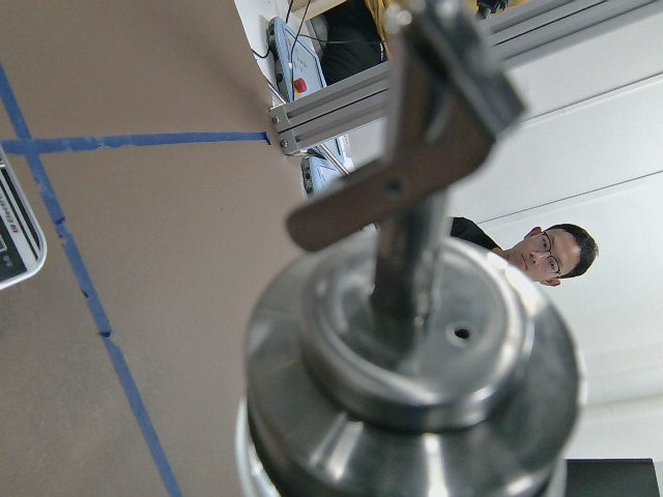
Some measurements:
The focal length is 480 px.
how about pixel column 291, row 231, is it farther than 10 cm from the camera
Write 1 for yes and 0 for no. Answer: 1
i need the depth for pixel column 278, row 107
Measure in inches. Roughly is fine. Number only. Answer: 25
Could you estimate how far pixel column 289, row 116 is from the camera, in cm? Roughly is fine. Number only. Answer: 63
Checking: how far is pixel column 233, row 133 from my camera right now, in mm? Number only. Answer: 542
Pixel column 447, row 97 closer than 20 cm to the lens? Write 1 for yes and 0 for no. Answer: 1
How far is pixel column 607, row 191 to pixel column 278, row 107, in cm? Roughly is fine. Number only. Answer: 215
